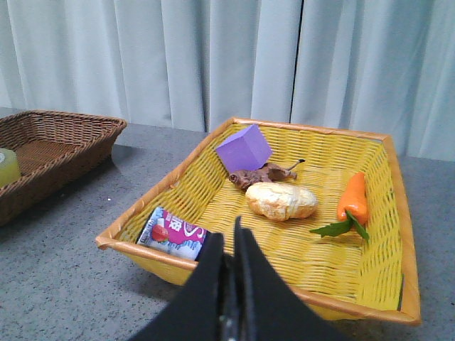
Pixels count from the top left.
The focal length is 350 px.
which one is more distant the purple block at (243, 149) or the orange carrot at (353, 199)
The purple block
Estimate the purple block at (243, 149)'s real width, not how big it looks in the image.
Around 7.9 cm
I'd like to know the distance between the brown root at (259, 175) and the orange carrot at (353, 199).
Around 14.0 cm
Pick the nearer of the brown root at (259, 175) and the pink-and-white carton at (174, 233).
The pink-and-white carton
